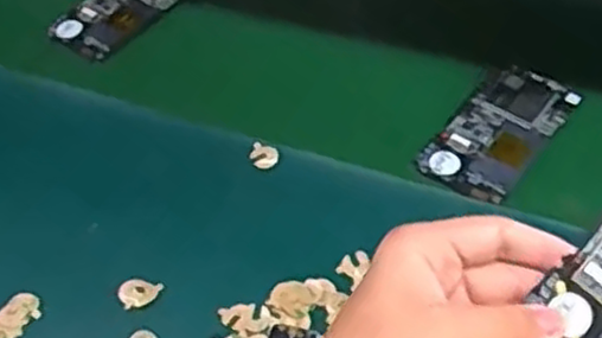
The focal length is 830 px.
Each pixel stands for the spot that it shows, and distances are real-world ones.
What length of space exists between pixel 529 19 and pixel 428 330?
604mm

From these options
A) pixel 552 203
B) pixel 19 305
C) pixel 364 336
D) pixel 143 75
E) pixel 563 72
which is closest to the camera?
pixel 364 336

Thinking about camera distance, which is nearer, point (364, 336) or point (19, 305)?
point (364, 336)

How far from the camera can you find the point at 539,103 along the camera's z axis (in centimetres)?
59.1

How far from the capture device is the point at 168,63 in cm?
72.0

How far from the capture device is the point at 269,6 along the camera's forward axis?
0.862 meters

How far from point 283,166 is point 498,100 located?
0.541ft

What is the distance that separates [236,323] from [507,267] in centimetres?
16.9

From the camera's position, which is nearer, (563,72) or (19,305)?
(19,305)

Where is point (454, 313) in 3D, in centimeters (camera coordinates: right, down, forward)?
(6.7, 6.3, 36.4)

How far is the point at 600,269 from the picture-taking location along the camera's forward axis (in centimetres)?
38.6

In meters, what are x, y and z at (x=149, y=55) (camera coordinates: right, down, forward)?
(-0.126, -0.095, 0.695)

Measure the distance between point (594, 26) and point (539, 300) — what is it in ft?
1.919

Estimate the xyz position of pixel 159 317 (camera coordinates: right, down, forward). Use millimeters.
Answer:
(-85, 88, 500)

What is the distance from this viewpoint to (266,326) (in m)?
0.486

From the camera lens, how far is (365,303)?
377 millimetres

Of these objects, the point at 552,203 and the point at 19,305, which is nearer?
the point at 19,305

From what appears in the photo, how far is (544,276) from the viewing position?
395 millimetres

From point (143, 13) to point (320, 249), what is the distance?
0.901 ft

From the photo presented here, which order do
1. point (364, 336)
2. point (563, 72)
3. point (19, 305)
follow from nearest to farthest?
point (364, 336)
point (19, 305)
point (563, 72)

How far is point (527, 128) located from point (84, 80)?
347mm

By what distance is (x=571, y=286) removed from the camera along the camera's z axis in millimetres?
390

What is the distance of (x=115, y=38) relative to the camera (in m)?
0.665
